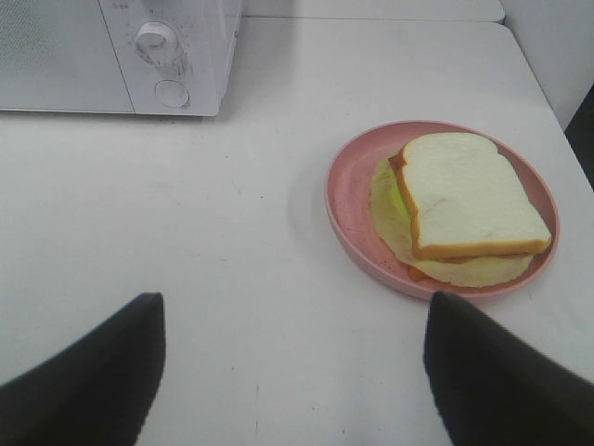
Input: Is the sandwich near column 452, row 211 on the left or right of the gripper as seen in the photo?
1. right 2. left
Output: 1.
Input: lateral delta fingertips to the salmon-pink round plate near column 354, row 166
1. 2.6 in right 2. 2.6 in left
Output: 1.
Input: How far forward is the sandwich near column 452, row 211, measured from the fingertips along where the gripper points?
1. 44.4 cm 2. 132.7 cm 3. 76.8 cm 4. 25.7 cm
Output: 4.
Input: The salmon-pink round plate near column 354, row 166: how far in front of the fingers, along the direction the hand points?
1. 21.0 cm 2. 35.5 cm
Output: 2.
